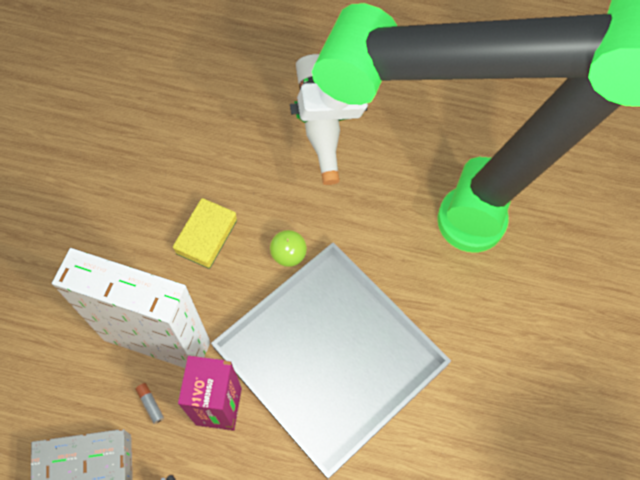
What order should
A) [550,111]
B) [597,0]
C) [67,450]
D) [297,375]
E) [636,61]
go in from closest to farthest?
[636,61] → [550,111] → [67,450] → [297,375] → [597,0]

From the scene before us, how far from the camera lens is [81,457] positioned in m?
1.164

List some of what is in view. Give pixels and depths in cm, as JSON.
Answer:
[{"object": "tray", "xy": [330, 358], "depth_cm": 129.0}, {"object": "box", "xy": [133, 308], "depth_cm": 102.4}]

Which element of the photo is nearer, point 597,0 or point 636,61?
point 636,61

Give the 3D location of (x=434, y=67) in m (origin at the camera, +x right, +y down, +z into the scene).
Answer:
(0.155, -0.233, 0.982)

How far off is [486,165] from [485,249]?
21.3cm

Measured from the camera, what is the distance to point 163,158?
145.6 cm

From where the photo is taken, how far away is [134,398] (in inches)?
49.60

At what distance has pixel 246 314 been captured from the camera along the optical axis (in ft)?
4.213

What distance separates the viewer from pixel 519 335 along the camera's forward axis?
4.313ft

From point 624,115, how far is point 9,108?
50.18 inches

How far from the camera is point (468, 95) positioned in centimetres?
152.8

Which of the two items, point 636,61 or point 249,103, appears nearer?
point 636,61

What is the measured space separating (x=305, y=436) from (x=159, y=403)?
0.259m

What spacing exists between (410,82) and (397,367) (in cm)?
61.7

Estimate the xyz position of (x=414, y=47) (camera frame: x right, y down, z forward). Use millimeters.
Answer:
(128, -261, 985)

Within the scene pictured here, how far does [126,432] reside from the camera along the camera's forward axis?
120.2 centimetres

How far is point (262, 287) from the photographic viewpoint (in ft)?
4.417
